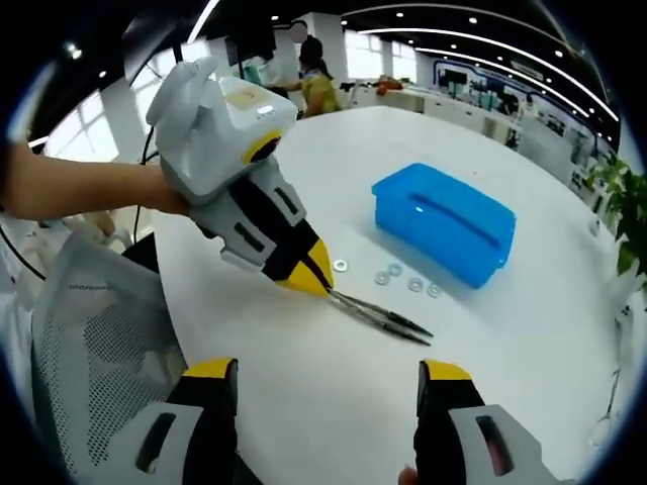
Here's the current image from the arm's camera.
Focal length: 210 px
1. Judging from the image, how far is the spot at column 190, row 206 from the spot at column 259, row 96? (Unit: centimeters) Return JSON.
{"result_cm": 8.3}
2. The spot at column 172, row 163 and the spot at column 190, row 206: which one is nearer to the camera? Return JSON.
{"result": "spot at column 172, row 163"}
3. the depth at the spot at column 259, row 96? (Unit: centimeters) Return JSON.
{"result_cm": 8.2}
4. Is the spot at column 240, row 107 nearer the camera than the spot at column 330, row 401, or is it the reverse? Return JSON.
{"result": "spot at column 240, row 107"}
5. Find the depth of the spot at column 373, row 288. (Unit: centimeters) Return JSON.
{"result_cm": 20.2}
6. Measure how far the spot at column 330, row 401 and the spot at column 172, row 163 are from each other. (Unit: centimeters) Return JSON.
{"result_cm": 19.0}
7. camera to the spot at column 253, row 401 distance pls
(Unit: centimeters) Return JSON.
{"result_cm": 13.7}
